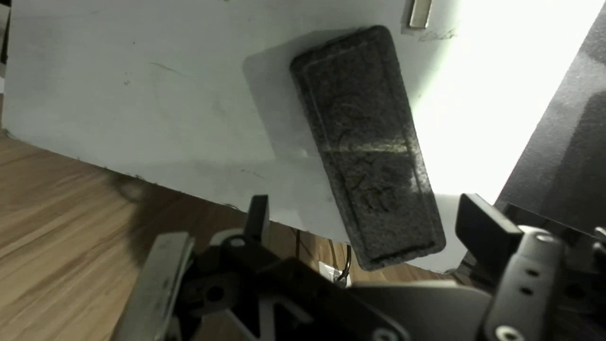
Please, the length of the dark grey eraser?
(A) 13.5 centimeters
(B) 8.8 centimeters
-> (A)
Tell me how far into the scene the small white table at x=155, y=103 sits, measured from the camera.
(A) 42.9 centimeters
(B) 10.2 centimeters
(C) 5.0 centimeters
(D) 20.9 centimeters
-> (D)
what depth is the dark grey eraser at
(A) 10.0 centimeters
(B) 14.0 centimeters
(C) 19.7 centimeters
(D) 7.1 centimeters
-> (C)
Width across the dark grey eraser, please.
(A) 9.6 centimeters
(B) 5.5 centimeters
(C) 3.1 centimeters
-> (B)
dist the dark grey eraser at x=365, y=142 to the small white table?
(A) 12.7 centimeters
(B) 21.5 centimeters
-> (A)
